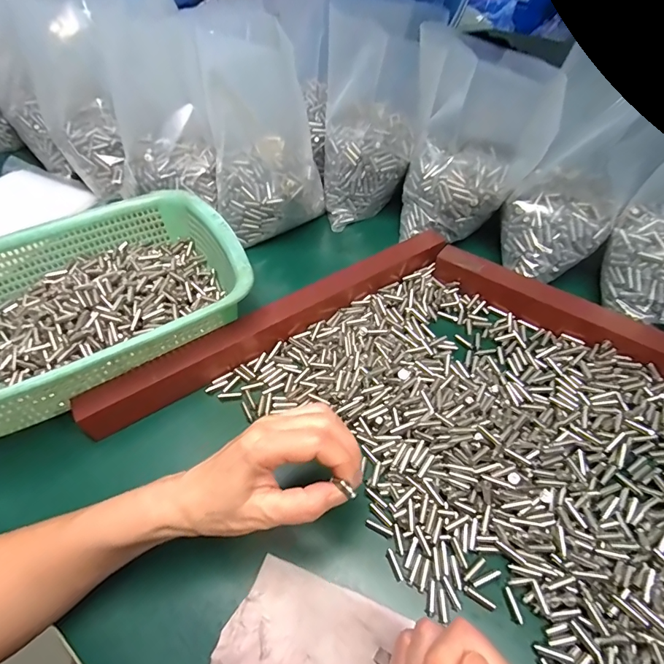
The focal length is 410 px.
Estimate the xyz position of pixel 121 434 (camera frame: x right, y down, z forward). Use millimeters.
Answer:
(-188, 92, 369)

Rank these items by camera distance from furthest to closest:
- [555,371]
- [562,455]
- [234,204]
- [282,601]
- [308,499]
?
[234,204] → [555,371] → [562,455] → [282,601] → [308,499]

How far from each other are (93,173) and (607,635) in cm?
71.5

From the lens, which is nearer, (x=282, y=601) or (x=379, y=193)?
(x=282, y=601)

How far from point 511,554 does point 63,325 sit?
0.420 metres

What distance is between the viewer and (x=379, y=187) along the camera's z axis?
0.517 meters

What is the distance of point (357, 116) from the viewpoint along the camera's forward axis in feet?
1.666

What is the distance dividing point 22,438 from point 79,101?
0.457 m

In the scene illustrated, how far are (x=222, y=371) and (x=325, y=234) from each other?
0.247m

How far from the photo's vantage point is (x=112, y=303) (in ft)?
1.263

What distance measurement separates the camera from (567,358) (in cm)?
38.9

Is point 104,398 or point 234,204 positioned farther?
point 234,204

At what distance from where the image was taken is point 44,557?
249mm

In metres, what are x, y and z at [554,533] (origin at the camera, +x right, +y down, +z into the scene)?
(0.159, 0.144, 0.295)

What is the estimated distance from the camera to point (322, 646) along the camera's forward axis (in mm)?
263

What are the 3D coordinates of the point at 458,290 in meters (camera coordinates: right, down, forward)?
(0.140, -0.046, 0.456)

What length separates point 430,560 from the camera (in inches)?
11.46

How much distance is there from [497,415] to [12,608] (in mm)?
355

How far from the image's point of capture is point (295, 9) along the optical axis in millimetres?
485

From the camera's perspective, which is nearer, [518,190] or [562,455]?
[562,455]

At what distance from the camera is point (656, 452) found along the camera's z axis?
0.335 meters

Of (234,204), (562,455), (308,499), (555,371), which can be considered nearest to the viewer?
(308,499)

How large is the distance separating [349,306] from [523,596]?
283mm
